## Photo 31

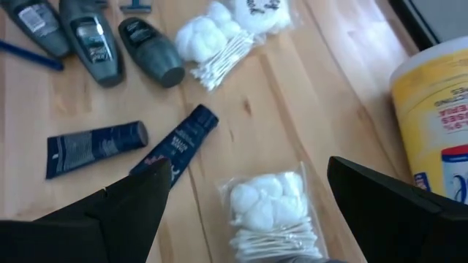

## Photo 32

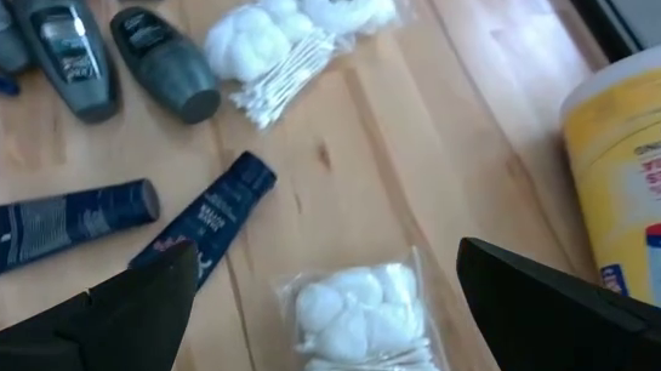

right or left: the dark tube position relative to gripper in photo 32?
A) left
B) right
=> A
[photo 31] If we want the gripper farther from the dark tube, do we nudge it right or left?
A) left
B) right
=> B
